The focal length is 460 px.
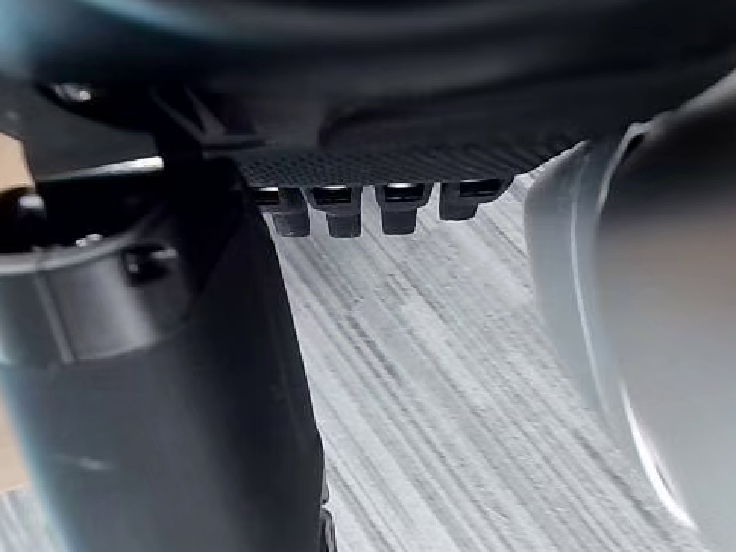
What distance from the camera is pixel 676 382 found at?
0.342 feet

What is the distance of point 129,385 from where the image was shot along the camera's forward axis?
1.92 inches

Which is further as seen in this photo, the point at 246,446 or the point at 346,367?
the point at 346,367

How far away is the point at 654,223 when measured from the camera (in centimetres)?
10.6

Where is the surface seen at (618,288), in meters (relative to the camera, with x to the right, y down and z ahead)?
(0.060, 0.003, 0.113)

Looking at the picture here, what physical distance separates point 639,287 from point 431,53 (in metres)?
0.083

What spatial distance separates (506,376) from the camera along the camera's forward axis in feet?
1.865

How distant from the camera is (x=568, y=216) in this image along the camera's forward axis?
12.4cm

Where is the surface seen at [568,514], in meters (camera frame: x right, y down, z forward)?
(0.233, 0.279, 0.536)

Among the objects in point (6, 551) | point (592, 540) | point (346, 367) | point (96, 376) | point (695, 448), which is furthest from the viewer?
point (6, 551)

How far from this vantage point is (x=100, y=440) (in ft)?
0.164

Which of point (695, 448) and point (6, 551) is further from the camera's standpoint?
point (6, 551)

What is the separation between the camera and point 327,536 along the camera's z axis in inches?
3.31

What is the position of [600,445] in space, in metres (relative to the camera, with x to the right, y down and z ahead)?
(0.262, 0.192, 0.525)

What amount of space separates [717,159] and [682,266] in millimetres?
23

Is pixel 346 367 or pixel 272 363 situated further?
pixel 346 367

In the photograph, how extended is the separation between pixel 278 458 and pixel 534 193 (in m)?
0.107

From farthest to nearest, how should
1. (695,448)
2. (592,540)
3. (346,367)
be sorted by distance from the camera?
(346,367), (592,540), (695,448)

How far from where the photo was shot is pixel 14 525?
3.256ft

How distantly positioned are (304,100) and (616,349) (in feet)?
0.323

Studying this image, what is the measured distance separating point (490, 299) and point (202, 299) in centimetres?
55.1

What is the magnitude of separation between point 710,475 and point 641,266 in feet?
0.162

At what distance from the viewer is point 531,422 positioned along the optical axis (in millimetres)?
555
